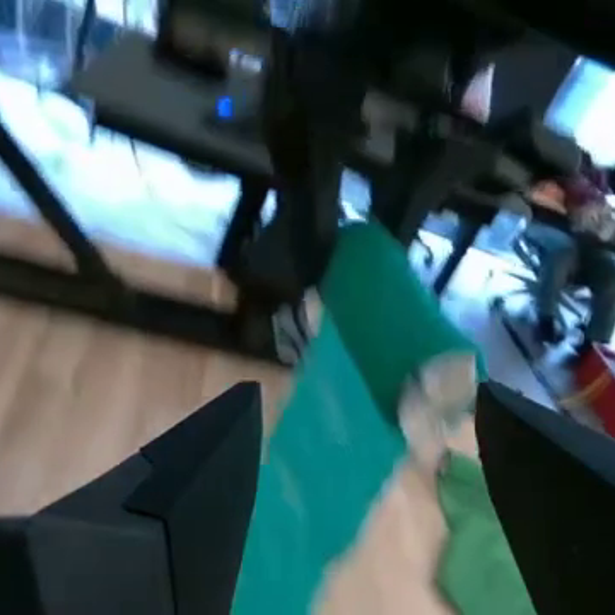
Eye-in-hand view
How far does the teal cloth at (x=335, y=450) sit to either side of the jaws? left: 6 mm
wrist view, fingers at the teal cloth at (x=335, y=450), up or down? down
What is the projected distance from the fingertips to the teal cloth at (x=335, y=450) along the approach direction? 52 mm
